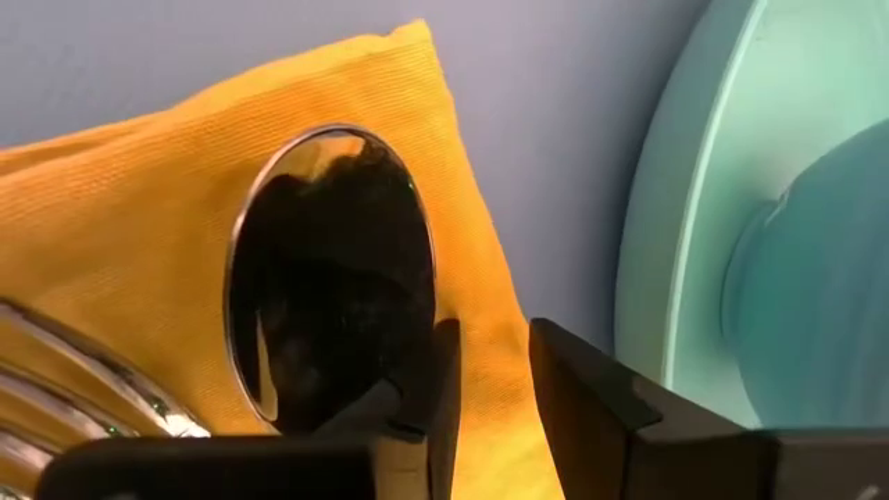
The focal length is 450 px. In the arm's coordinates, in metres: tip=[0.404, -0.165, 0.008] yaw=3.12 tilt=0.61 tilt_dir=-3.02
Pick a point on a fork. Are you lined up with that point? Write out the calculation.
Fork: pixel (63, 407)
Where the gripper would land if lowered straight down: (476, 326)
Offset right in the picture ≈ -0.082 m
Offset up in the picture ≈ 0.003 m
Picture right, in the arm's axes = (cos(yaw), sin(yaw)) = (cos(3.12), sin(3.12)) = (-1.000, 0.022)
Picture up, in the arm's axes = (-sin(yaw), cos(yaw)) = (-0.022, -1.000)
Move = offset right · picture right + offset up · picture up = -0.082 · (-1.000, 0.022) + 0.003 · (-0.022, -1.000) = (0.082, -0.005) m
Goal = tip + move = (0.404, -0.165) + (0.082, -0.005) = (0.486, -0.170) m
Length of the move = √(0.082² + (-0.005)²) = 0.082 m
Lined up (within 0.02 m)? 0.082 ≥ 0.02, so no
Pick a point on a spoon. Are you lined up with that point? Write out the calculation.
Spoon: pixel (334, 278)
Where the gripper would land if lowered straight down: (476, 326)
Offset right in the picture ≈ -0.035 m
Offset up in the picture ≈ 0.018 m
Picture right, in the arm's axes = (cos(yaw), sin(yaw)) = (cos(3.12), sin(3.12)) = (-1.000, 0.022)
Picture up, in the arm's axes = (-sin(yaw), cos(yaw)) = (-0.022, -1.000)
Move = offset right · picture right + offset up · picture up = -0.035 · (-1.000, 0.022) + 0.018 · (-0.022, -1.000) = (0.035, -0.019) m
Goal = tip + move = (0.404, -0.165) + (0.035, -0.019) = (0.439, -0.184) m
Length of the move = √(0.035² + (-0.019)²) = 0.040 m
Lined up (within 0.02 m)? 0.040 ≥ 0.02, so no
